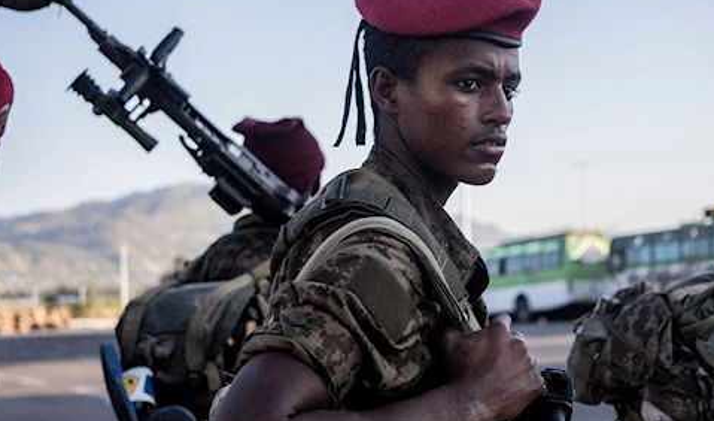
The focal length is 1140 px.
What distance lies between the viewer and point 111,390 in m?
3.91

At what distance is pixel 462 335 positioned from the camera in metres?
2.00

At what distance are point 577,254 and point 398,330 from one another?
3147cm

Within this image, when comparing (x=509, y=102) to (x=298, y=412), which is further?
(x=509, y=102)

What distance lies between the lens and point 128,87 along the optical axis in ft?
15.4

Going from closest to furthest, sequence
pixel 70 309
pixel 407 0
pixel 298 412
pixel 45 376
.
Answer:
pixel 298 412, pixel 407 0, pixel 45 376, pixel 70 309

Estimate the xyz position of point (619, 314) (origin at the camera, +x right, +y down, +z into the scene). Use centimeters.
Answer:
(87, 34, 373)

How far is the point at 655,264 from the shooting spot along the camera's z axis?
29975mm

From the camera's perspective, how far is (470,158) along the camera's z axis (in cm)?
223

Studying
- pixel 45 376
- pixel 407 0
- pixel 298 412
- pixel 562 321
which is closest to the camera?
pixel 298 412

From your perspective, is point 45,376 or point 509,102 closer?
point 509,102

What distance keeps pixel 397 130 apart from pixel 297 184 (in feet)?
8.94

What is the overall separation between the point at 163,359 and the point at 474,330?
262 centimetres

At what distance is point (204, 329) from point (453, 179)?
7.70 feet

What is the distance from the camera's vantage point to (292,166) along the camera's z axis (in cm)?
498

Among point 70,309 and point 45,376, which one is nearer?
point 45,376

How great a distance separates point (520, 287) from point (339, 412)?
3314cm

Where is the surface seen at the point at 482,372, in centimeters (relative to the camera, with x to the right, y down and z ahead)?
(22, 28, 197)

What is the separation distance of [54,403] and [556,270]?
65.7 ft

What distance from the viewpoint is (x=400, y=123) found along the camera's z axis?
226 centimetres

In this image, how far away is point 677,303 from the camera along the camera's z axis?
3581 millimetres

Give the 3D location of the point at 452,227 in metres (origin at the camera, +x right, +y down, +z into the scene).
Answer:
(0.19, 0.03, 2.27)

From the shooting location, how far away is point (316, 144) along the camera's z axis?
16.6ft
